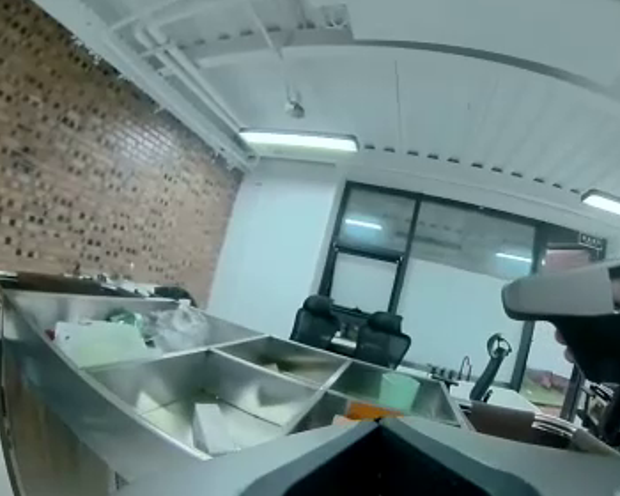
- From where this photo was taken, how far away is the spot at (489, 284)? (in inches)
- 102.1 in.
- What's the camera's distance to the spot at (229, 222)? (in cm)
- 347.8 cm.
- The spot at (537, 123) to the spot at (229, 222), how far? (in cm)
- 344.6 cm.
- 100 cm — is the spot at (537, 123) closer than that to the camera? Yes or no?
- No.
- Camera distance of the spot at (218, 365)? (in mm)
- 407 mm.
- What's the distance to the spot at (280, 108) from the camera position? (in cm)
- 265.6 cm.
